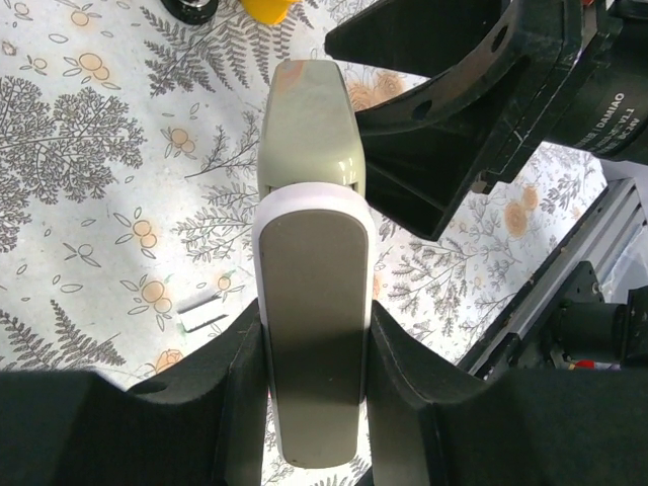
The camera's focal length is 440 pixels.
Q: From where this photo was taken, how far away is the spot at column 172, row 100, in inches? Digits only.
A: 10.5
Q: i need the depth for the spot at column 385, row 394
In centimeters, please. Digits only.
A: 9.6
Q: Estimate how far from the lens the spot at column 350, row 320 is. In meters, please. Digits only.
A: 0.113
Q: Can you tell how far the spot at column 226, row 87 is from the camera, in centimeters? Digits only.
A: 28.7
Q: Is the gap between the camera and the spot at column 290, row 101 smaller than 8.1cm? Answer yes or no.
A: no
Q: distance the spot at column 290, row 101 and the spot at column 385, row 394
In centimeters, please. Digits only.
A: 7.5
